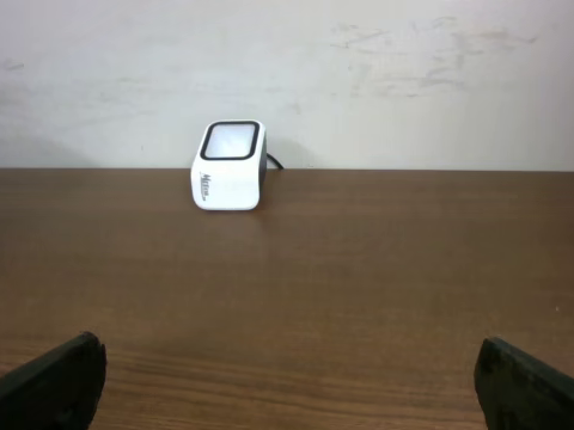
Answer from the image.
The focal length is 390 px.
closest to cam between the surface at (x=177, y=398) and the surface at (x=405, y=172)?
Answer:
surface at (x=177, y=398)
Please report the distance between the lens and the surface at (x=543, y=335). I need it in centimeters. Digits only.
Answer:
31.1
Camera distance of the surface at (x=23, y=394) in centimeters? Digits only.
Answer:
6.7
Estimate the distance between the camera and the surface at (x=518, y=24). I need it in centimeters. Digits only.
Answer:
49.6
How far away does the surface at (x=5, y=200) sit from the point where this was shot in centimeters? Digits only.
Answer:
59.5
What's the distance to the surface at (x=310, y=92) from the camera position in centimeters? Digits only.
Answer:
58.2
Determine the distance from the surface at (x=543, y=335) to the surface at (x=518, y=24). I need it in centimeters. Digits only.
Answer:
40.2
